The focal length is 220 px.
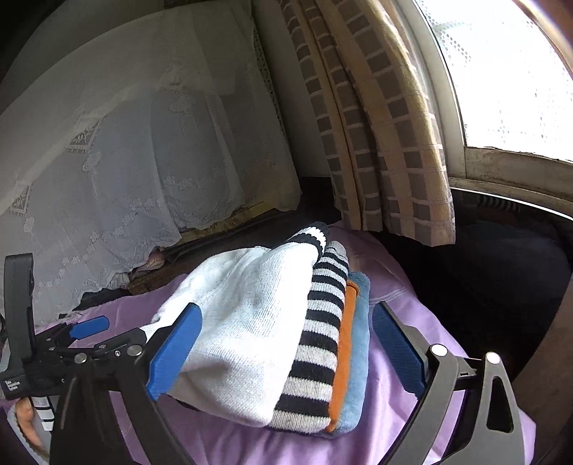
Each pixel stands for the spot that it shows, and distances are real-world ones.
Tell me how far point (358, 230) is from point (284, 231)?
354 millimetres

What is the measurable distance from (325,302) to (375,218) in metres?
0.29

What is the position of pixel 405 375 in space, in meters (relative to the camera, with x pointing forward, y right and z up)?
(0.074, 0.052, -0.059)

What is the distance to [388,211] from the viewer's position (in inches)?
16.88

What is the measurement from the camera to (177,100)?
0.56 metres

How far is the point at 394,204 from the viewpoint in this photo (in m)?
0.39

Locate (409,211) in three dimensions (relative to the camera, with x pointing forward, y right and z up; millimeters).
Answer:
(359, 224, 56)

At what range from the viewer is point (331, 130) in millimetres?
396

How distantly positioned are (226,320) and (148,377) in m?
0.10

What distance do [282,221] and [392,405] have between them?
0.68 m

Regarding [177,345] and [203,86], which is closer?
[177,345]

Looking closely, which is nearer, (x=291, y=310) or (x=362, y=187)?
(x=291, y=310)

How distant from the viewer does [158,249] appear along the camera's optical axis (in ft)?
2.32

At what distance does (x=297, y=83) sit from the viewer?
620mm

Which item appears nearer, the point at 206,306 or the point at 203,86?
the point at 206,306

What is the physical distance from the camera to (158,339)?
7.8cm

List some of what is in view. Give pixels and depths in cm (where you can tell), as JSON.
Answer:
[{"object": "white sweater", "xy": [251, 315], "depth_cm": 15.7}, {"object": "black-and-white striped garment", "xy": [319, 343], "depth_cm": 17.3}, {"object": "bright window", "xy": [509, 72]}]

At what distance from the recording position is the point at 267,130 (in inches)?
28.24
